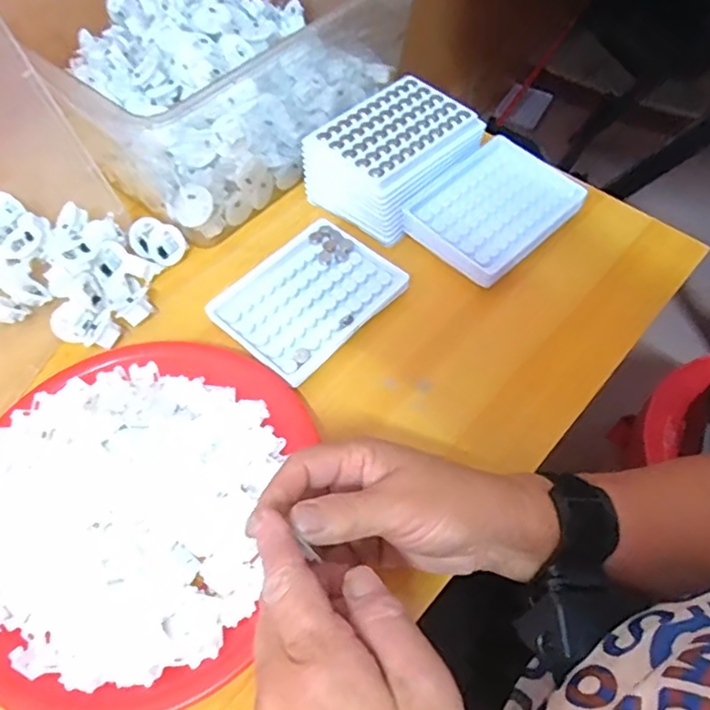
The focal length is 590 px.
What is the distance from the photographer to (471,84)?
3.988 ft

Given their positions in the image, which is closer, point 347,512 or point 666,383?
point 347,512

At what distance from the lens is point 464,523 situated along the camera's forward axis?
0.294 metres

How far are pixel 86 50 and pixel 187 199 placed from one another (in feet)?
0.641

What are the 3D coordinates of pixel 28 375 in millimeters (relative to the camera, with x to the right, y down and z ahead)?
(-238, 15, 429)

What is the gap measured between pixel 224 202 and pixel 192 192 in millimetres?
31

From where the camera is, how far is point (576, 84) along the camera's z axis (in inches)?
51.47

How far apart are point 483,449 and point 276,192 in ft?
0.943

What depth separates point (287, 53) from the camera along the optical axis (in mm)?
509

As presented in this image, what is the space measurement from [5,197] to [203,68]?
7.81 inches

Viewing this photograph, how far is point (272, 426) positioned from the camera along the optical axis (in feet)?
1.289

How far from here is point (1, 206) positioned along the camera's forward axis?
1.604 feet

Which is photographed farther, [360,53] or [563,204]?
[360,53]

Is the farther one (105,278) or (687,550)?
(105,278)

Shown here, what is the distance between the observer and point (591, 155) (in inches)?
46.98

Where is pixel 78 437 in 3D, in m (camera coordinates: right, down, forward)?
(-0.178, 0.053, 0.377)

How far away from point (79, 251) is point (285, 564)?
0.333 metres

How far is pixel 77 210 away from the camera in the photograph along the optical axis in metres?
0.476

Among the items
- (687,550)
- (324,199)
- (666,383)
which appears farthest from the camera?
(666,383)

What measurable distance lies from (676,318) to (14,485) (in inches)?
39.83

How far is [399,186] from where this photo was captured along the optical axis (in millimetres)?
465

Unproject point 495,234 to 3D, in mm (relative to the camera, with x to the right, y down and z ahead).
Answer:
(113, -97, 473)

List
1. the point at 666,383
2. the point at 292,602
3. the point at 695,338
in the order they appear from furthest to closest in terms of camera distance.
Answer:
the point at 695,338, the point at 666,383, the point at 292,602
